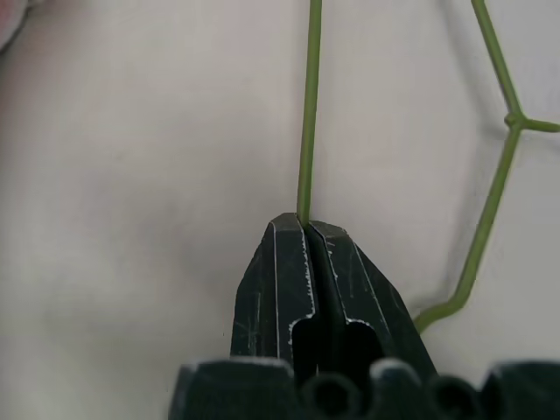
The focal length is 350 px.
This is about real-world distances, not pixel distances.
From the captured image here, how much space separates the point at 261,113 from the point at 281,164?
19 mm

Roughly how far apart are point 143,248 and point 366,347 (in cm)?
7.0

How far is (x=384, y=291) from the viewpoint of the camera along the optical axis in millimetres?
66

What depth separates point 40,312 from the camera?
9.3 cm

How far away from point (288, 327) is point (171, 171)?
0.221ft

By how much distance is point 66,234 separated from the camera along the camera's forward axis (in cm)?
9.9

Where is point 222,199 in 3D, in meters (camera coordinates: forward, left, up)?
(0.106, 0.016, 0.003)

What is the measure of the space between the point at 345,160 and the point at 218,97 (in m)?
0.046

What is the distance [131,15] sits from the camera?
119mm

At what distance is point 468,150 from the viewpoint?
118 mm

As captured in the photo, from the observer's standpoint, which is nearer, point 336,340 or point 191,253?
point 336,340

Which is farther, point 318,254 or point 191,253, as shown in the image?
point 191,253

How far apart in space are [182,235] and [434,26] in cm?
11.7

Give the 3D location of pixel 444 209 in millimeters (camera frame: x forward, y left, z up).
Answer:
(111, -54, 0)

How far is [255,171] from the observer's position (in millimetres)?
108

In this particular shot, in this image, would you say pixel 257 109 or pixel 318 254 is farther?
pixel 257 109

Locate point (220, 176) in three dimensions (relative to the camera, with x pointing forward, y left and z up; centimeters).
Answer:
(10.8, 1.7, 1.1)

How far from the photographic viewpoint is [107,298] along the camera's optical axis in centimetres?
9.7

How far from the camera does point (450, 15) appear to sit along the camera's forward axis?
129mm

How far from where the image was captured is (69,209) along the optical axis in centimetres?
10.1

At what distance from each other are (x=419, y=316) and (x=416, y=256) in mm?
18
